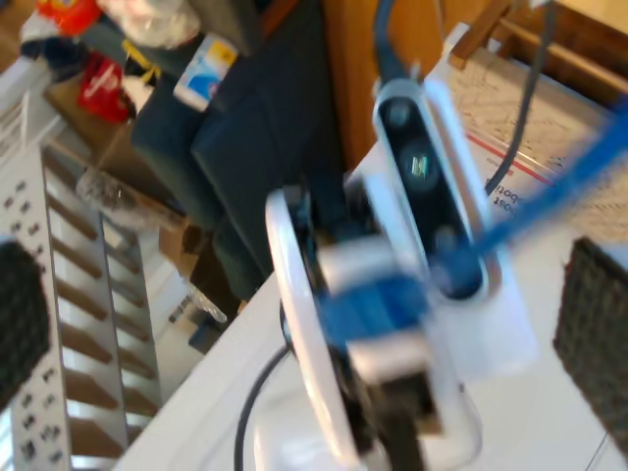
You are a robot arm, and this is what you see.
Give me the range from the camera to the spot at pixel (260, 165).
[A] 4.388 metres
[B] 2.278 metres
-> [B]
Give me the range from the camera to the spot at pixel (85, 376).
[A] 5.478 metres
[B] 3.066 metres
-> [B]
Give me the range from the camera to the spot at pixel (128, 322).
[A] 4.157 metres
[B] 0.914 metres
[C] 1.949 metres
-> [A]
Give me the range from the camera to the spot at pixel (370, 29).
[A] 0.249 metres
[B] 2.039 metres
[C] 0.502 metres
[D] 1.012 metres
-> [B]
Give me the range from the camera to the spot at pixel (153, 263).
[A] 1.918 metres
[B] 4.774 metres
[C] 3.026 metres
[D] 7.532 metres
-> [B]
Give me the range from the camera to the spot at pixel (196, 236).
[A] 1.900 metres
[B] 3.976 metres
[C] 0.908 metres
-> [B]
